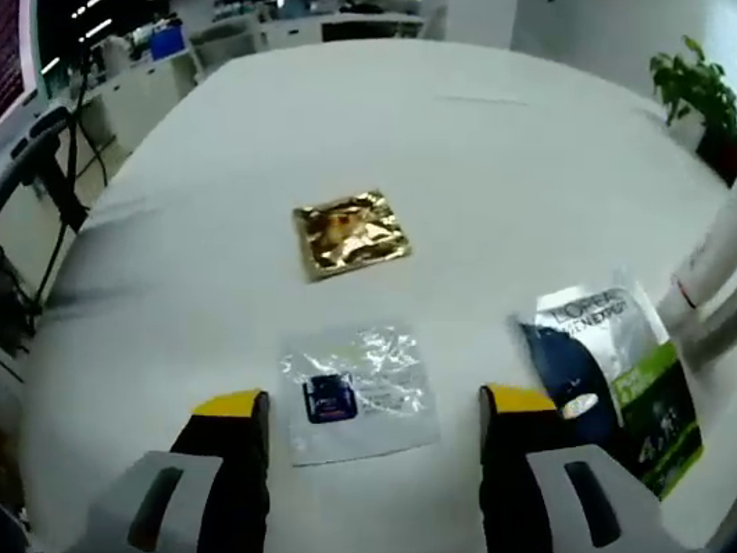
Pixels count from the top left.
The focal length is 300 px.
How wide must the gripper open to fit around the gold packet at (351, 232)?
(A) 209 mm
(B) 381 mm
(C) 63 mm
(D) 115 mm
C
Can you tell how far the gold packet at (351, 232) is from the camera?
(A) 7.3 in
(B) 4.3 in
A
